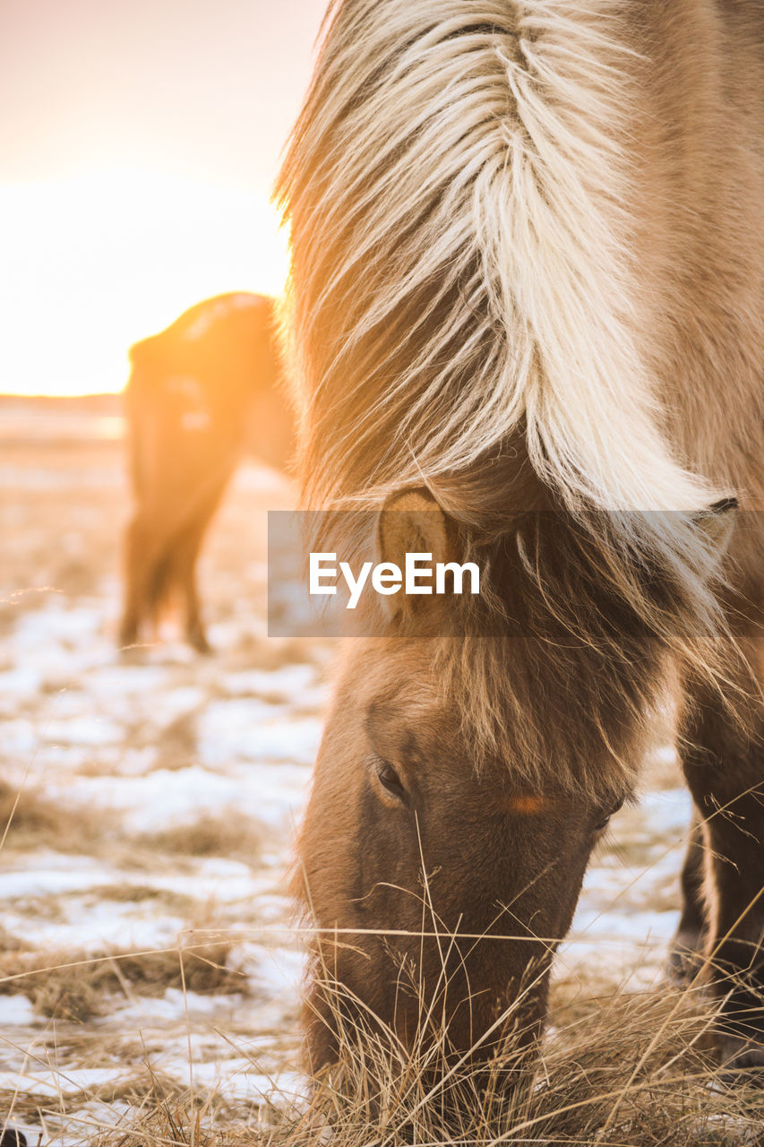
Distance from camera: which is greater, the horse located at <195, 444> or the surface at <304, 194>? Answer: the horse located at <195, 444>
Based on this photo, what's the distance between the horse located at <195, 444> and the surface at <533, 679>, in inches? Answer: approx. 134.1 inches
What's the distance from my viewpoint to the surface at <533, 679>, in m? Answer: approx. 1.588 metres
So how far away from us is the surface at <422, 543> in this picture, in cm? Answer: approx. 162.2 centimetres
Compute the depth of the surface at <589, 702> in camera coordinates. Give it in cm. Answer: approx. 159.3 centimetres
